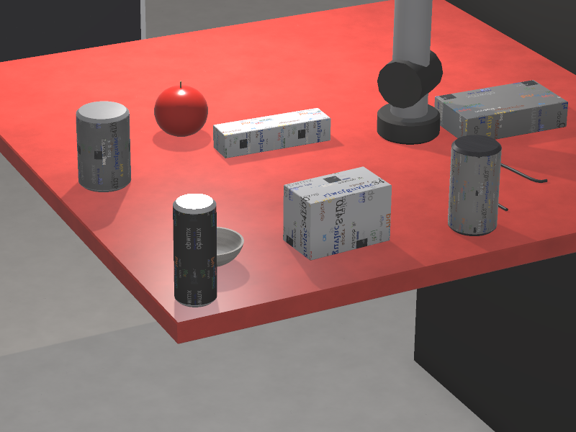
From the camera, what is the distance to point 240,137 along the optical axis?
9.238 ft

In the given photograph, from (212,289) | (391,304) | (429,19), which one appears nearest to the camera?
(212,289)

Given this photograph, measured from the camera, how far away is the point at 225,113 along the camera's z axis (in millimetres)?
2977

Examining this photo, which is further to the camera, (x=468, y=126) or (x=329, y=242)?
(x=468, y=126)

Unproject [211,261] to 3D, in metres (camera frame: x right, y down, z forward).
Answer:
(-0.094, 0.055, 2.382)

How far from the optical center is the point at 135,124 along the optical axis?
293.4 cm

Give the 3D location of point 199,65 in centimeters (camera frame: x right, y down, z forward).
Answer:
(-14.4, -24.4, 316.0)

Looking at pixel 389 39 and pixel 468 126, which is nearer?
pixel 468 126

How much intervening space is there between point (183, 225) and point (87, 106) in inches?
16.39

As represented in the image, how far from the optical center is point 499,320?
3505 millimetres

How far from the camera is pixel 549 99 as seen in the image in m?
2.929

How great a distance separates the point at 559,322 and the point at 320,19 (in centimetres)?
66.5

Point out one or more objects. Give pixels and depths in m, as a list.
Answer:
- box (271,132): 2.836 m

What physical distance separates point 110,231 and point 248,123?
0.345m

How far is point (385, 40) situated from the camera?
3.276 m

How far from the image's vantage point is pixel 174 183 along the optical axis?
2.738 meters

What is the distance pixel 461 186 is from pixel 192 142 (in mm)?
484

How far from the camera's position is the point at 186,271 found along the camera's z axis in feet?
7.808
